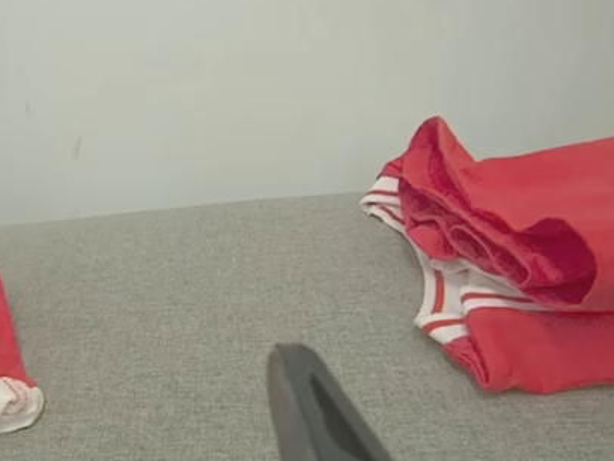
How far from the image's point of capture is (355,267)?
35.2 cm

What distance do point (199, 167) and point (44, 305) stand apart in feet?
0.966

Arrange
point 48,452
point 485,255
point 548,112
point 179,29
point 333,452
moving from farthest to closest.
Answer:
point 548,112
point 179,29
point 485,255
point 48,452
point 333,452

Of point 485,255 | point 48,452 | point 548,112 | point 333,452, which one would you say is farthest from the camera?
point 548,112

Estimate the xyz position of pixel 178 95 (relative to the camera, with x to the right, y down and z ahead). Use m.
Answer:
(-0.100, -0.104, 0.582)

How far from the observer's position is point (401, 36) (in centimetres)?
58.8

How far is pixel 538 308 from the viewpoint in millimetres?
278

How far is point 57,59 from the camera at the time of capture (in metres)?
0.561

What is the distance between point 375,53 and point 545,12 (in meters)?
0.120

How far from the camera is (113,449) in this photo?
9.14 inches

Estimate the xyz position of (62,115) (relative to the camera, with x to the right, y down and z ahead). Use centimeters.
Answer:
(-19.2, -9.3, 57.6)

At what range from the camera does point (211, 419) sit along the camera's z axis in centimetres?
24.8

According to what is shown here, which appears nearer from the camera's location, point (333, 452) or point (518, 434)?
point (333, 452)

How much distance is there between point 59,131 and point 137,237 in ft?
0.734

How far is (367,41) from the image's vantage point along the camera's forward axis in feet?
1.923

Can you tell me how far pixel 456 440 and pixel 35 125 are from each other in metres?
0.451

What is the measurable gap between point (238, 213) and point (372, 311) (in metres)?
0.144

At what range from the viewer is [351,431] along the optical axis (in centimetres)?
9.2

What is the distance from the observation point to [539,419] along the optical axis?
253mm

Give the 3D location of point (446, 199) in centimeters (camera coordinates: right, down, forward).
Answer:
(5.8, -1.2, 34.0)

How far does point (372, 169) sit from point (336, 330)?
0.337 metres

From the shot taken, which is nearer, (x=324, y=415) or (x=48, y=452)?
(x=324, y=415)

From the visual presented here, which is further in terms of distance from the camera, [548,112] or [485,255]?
[548,112]
